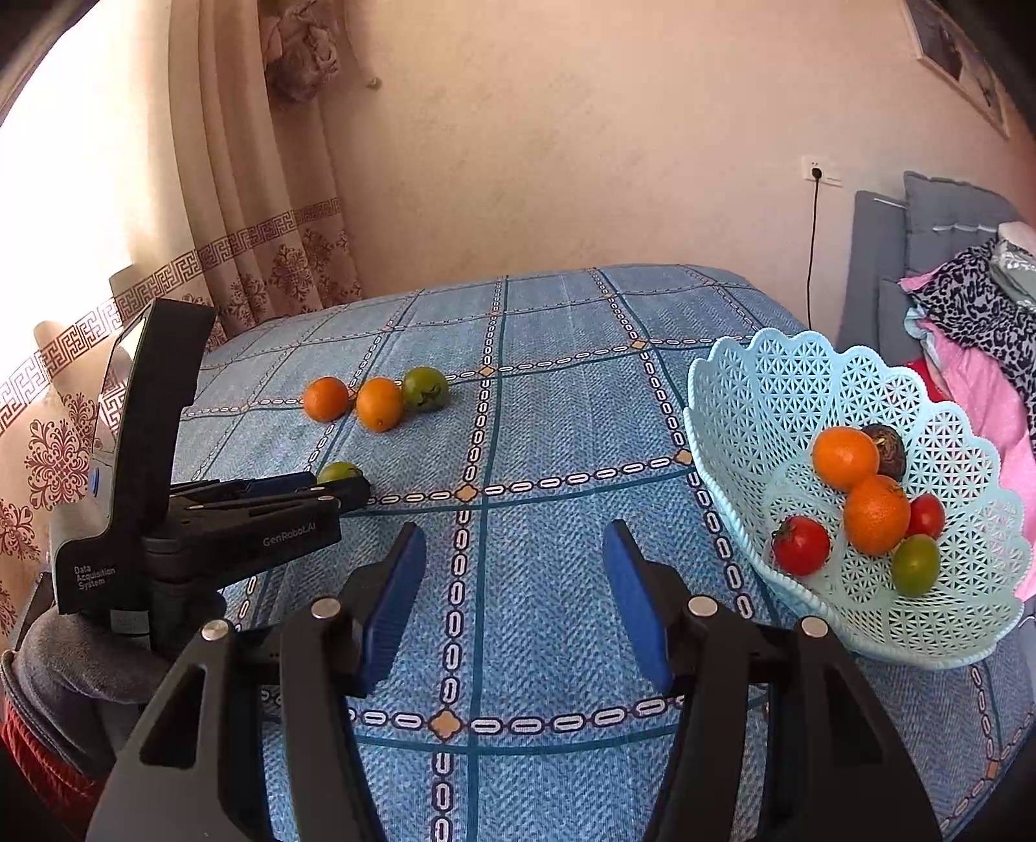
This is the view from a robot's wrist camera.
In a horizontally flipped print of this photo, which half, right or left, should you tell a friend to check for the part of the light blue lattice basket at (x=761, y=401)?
left
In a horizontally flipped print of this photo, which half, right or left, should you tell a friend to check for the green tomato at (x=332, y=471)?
right
